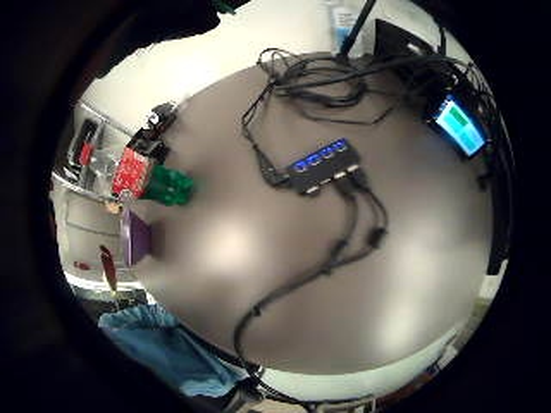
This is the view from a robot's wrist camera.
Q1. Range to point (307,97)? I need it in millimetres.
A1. approx. 173 millimetres

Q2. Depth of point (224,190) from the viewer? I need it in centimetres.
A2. approx. 19.2 centimetres

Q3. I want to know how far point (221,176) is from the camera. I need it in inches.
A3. approx. 7.9 inches

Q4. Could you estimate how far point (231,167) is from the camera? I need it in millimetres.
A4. approx. 199 millimetres

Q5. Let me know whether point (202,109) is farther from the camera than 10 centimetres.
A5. yes

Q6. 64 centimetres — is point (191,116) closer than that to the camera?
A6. yes

